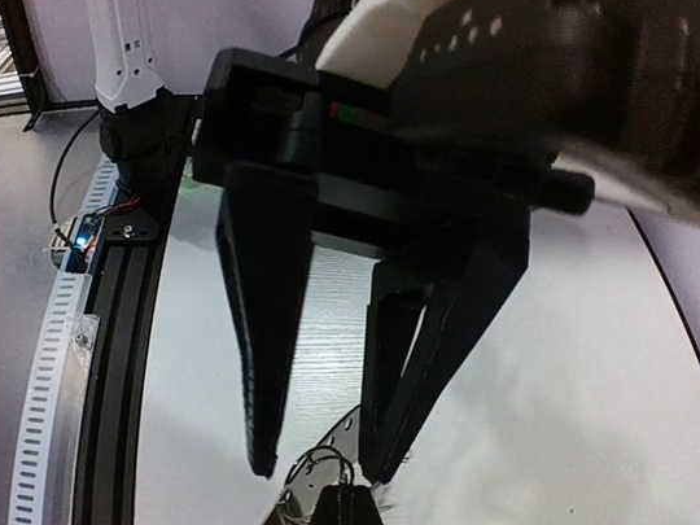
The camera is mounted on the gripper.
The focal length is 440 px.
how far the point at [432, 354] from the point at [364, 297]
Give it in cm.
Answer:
36.3 centimetres
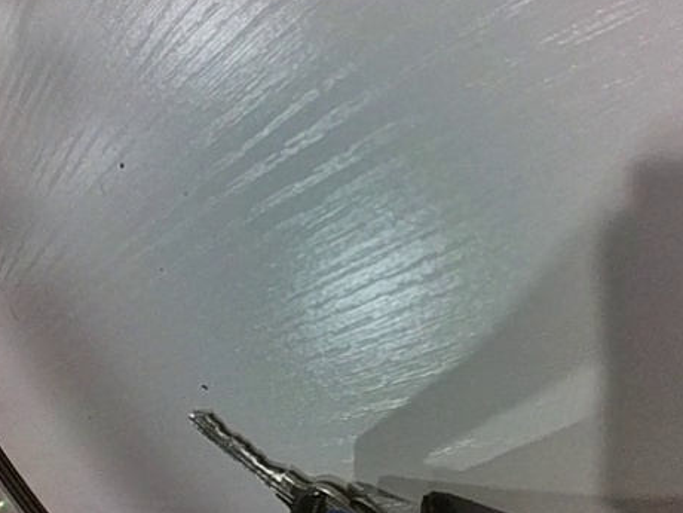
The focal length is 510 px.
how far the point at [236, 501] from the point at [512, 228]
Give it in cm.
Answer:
10.4 centimetres
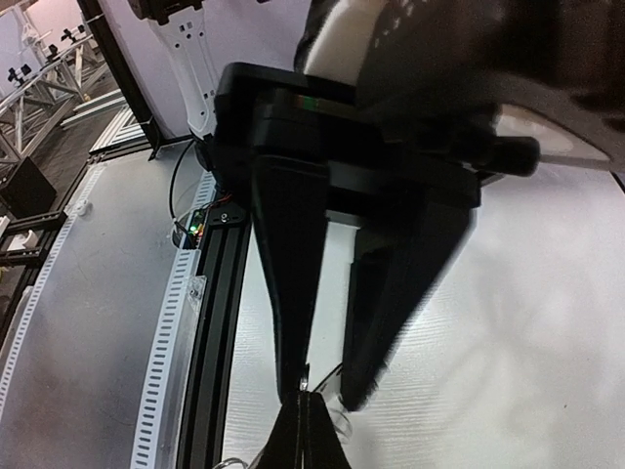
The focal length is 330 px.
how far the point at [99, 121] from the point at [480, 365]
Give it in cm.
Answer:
387.3 centimetres
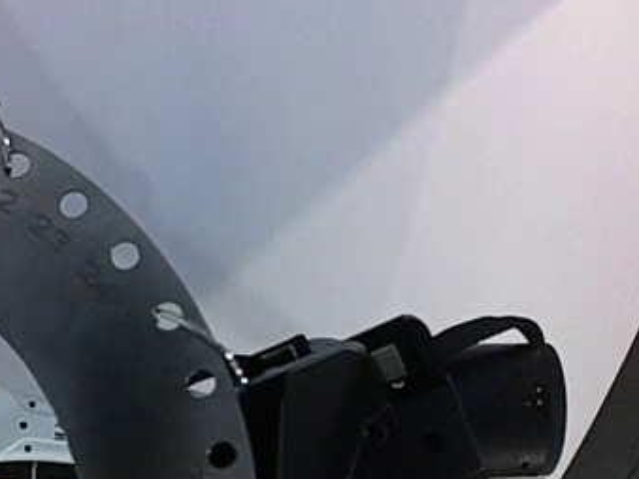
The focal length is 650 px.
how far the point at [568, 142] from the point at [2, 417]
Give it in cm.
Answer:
62.0 centimetres
